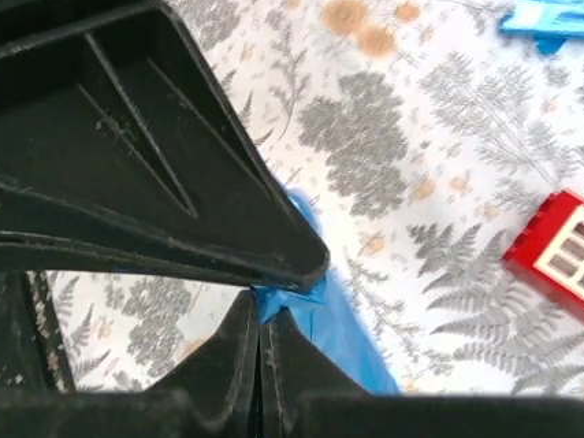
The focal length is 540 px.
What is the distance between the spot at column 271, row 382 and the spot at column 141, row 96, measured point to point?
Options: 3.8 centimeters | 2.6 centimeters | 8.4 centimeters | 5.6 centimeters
8.4 centimeters
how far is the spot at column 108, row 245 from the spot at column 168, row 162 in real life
2.4 centimeters.
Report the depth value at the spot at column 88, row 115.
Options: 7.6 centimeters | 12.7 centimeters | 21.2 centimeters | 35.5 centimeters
12.7 centimeters
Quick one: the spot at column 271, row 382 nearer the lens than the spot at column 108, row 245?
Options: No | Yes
Yes
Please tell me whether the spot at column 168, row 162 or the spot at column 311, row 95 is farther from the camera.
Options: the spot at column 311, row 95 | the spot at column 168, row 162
the spot at column 311, row 95
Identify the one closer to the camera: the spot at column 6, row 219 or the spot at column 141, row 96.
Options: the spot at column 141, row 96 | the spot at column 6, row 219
the spot at column 6, row 219
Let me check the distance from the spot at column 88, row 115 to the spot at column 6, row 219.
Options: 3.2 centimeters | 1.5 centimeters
3.2 centimeters
